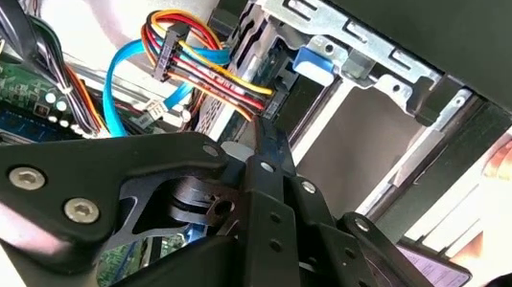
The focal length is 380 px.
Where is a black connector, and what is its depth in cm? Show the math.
Position in the image: (176, 33)
Opposite edges: (156, 78), (182, 23)
Size in the image = √((182 − 156)² + (78 − 23)²) = 61 px
Real size ≈ 2.6 cm
Distance from the camera = focal length × real size ÷ size in the image = 380 × 2.6 ÷ 61 = 16.2 cm
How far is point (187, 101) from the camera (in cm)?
27.2
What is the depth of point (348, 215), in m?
0.122
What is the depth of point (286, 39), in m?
0.156
